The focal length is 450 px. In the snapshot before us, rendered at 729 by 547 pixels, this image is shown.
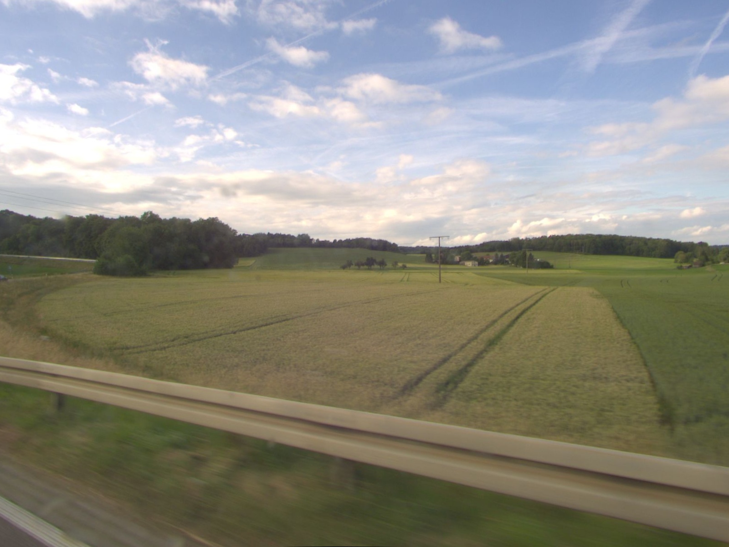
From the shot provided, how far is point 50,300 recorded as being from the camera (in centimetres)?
6258

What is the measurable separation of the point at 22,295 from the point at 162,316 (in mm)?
37954

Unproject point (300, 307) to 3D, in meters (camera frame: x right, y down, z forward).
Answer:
(-8.11, 4.02, 55.50)

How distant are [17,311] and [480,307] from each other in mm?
57893

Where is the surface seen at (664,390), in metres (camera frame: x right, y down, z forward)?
(14.49, 5.44, 22.52)

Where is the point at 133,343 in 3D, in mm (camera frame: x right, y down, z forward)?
(-17597, 5067, 32940)

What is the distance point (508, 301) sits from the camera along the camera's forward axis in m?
66.7

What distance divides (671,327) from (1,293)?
3194 inches

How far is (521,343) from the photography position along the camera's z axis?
34.5 metres

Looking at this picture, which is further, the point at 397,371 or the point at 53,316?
the point at 53,316

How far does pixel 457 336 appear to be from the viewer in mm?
37881

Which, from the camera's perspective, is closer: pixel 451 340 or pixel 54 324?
pixel 451 340

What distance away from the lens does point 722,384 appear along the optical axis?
75.9ft

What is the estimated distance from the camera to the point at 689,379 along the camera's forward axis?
24.0 meters

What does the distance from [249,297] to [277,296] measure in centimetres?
595

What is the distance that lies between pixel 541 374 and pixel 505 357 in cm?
457

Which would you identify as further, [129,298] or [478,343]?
[129,298]

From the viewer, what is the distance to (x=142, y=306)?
56760mm

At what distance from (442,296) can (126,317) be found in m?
49.4

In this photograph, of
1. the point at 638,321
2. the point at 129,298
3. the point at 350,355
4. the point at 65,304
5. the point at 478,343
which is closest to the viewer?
the point at 350,355

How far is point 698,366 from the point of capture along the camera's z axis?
2724 cm

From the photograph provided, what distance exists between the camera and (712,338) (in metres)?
34.8

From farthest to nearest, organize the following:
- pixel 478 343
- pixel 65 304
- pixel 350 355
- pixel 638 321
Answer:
1. pixel 65 304
2. pixel 638 321
3. pixel 478 343
4. pixel 350 355
